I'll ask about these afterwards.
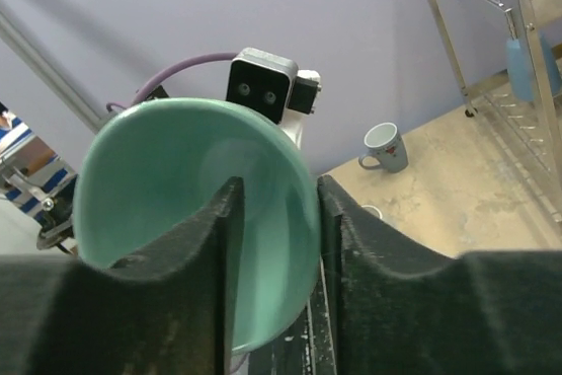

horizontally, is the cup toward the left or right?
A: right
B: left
A
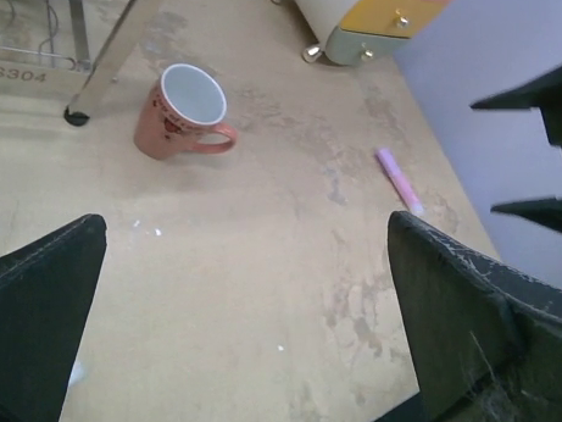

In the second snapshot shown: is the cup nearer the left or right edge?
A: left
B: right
A
